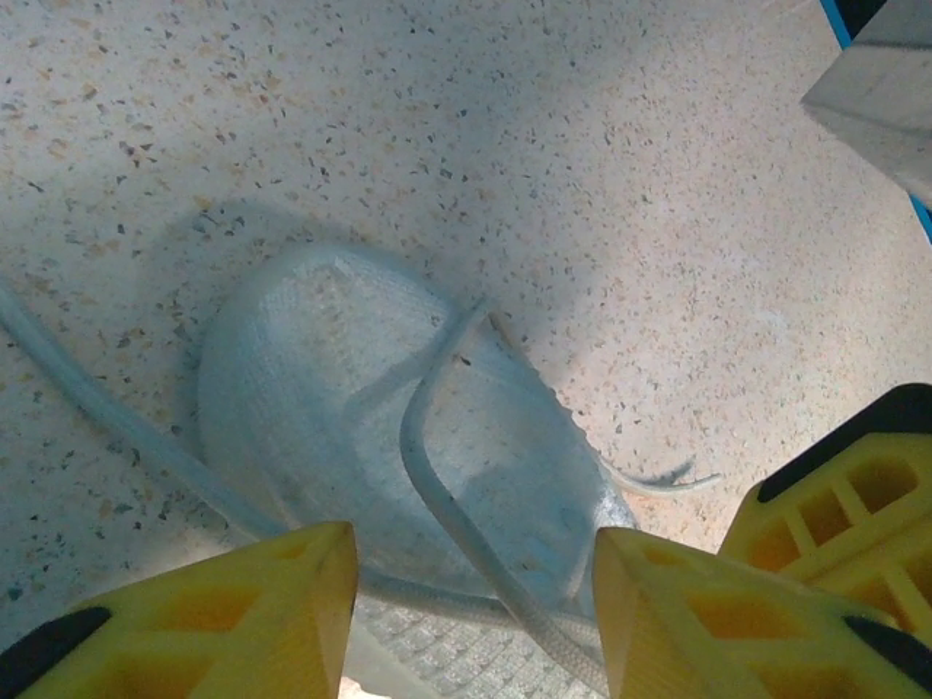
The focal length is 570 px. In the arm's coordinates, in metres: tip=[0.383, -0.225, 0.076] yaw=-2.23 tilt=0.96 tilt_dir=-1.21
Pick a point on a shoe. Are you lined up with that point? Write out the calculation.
Shoe: pixel (322, 379)
Spot straight below the gripper: (394, 550)
Error right in the picture ≈ -0.016 m
Error up in the picture ≈ 0.034 m
Picture right, in the arm's axes = (cos(yaw), sin(yaw)) = (cos(-2.23), sin(-2.23)) = (-0.612, -0.790)
Picture up, in the arm's axes = (-sin(yaw), cos(yaw)) = (0.790, -0.612)
Move = error right · picture right + error up · picture up = -0.016 · (-0.612, -0.790) + 0.034 · (0.790, -0.612) = (0.037, -0.008) m
Target = tip + move = (0.383, -0.225) + (0.037, -0.008) = (0.420, -0.233) m
Distance to move = √(0.037² + (-0.008)²) = 0.038 m
Lined up (within 0.02 m)? 0.038 ≥ 0.02, so no
